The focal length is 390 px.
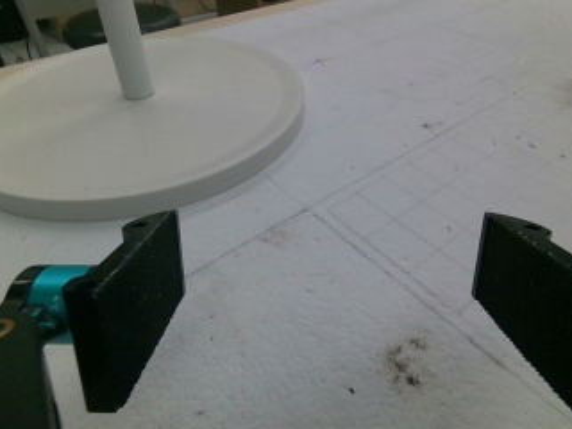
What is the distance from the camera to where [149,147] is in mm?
206

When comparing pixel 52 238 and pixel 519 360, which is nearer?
pixel 519 360

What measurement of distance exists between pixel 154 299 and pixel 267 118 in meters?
0.157

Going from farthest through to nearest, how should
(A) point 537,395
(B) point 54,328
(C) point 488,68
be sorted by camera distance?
(C) point 488,68, (A) point 537,395, (B) point 54,328

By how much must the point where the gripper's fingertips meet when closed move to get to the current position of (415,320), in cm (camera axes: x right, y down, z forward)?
(3.6, 3.1, 2.6)

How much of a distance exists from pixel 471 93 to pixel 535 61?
0.092 meters

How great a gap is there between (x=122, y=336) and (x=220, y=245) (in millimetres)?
94

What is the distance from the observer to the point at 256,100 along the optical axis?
242 mm

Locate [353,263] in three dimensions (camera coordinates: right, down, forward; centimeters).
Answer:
(2.8, 2.0, 16.0)

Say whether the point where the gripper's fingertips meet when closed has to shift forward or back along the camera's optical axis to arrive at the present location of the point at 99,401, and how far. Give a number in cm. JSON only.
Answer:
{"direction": "back", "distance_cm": 4.3}

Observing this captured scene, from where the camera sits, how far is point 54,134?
0.712 ft

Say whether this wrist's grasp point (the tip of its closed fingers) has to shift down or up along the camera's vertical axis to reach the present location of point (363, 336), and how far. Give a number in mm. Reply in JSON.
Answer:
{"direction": "down", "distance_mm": 36}

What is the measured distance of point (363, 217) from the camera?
180 millimetres

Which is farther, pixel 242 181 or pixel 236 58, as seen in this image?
pixel 236 58

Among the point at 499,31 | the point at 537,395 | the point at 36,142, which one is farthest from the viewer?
the point at 499,31

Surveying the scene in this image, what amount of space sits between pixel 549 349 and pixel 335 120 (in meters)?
0.191

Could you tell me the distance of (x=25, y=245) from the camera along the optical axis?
0.170 m

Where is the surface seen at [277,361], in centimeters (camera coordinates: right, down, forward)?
(-0.3, 4.9, 12.9)

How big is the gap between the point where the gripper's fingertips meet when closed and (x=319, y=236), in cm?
5.8

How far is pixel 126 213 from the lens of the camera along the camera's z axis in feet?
0.591

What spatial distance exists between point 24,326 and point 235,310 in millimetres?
88

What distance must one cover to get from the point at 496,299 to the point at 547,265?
2.0cm

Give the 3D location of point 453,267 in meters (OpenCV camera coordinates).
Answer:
(0.068, 0.022, 0.158)

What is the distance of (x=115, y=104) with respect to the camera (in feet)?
0.792

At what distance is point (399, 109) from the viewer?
0.254 metres

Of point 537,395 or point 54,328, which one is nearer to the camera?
point 54,328

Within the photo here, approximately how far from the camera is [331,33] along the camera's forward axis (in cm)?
36.5
